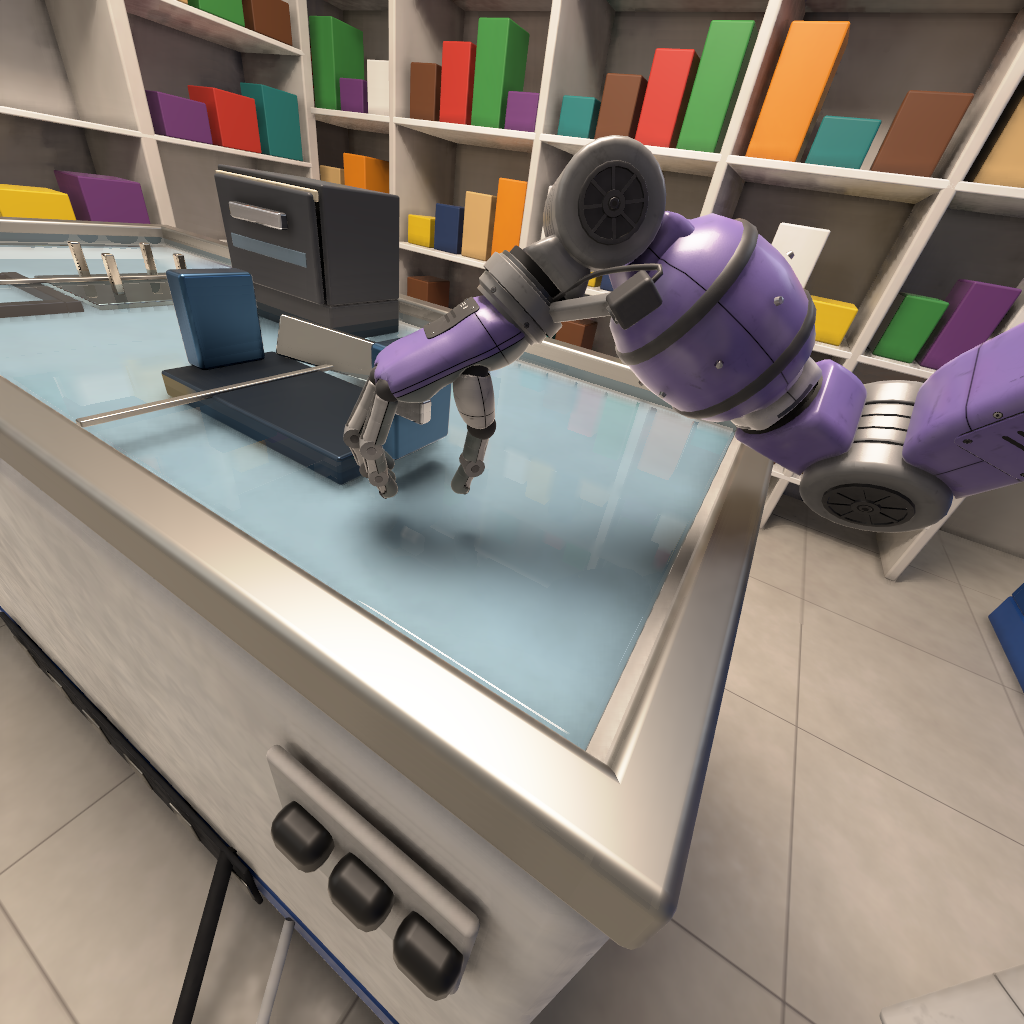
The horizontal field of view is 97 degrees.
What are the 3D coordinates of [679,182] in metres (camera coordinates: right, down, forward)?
(0.753, -1.482, 2.030)

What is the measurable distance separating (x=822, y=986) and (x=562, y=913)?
3.335ft

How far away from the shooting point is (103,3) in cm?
159.6

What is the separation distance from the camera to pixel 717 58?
4.926 ft

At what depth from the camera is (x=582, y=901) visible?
0.582 feet

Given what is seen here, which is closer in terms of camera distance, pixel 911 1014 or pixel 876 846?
pixel 911 1014

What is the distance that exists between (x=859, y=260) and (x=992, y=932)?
2135 millimetres

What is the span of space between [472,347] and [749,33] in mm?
1988

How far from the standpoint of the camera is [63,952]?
69.2cm

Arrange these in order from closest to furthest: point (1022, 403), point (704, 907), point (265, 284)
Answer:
point (1022, 403)
point (265, 284)
point (704, 907)

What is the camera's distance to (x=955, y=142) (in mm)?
1458

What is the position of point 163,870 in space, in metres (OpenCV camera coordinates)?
(-0.607, 0.625, 0.786)

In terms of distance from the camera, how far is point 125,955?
0.699m

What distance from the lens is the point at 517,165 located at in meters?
2.343

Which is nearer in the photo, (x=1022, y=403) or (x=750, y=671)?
(x=1022, y=403)

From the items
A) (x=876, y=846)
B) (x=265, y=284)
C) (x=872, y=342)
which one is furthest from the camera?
(x=872, y=342)

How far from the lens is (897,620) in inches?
64.83

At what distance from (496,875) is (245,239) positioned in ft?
2.996

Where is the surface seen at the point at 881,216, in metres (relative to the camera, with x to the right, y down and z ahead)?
(1.436, -1.149, 1.754)

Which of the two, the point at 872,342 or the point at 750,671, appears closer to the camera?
the point at 750,671

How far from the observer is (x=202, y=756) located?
0.482 meters

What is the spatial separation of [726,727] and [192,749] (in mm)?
1181

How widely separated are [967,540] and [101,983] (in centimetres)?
332.1
